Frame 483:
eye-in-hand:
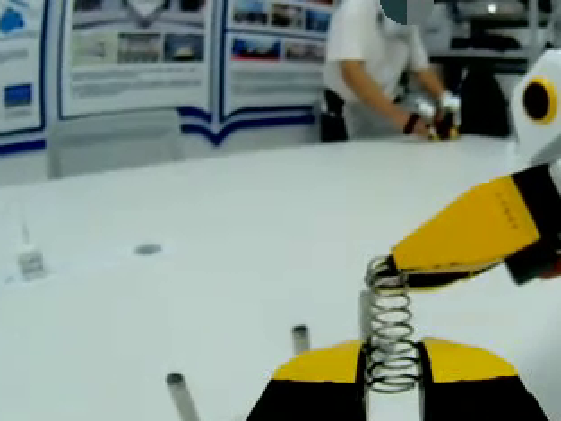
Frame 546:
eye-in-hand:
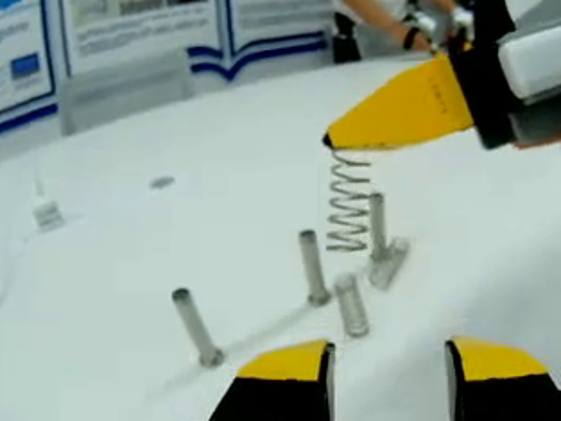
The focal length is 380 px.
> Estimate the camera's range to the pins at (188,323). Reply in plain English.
0.212 metres, roughly.
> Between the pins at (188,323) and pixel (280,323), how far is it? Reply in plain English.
Around 0.071 metres.
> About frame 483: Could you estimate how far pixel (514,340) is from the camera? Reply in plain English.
Roughly 0.274 metres from the viewpoint.
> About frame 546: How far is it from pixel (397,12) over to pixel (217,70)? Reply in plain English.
Close to 1.270 metres.
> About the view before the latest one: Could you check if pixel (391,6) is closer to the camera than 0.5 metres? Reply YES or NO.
NO.
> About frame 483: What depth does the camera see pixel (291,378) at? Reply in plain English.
Around 0.090 metres.
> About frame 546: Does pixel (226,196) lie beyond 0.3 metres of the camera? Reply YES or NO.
YES.
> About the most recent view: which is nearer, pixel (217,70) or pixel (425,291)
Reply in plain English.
pixel (425,291)
